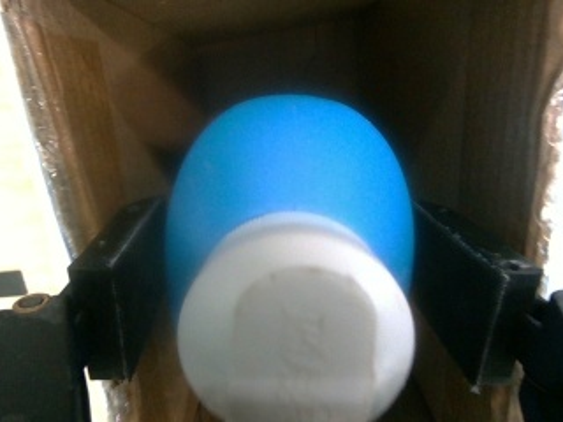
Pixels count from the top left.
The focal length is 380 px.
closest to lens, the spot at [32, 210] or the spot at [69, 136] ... The spot at [69, 136].
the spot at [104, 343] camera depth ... 6.7 cm.
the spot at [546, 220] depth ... 8.1 cm.
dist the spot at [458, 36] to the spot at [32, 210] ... 28.7 cm.
